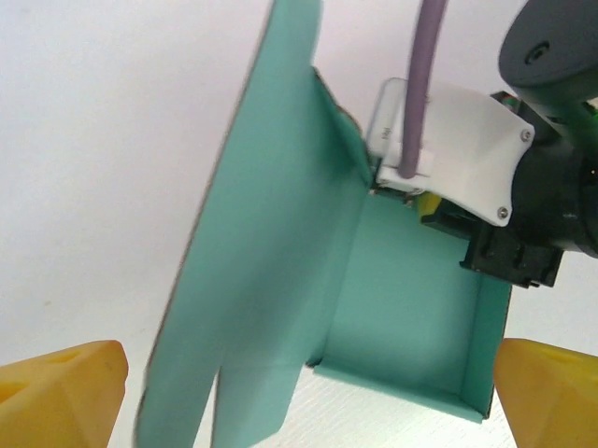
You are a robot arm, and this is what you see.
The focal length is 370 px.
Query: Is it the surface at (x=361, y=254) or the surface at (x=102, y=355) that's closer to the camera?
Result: surface at (x=102, y=355)
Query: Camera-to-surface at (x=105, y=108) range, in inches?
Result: 12.3
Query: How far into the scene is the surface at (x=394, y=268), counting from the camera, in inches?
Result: 10.8
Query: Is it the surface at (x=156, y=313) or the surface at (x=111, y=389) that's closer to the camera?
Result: surface at (x=111, y=389)
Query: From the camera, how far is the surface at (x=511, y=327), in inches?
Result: 10.9
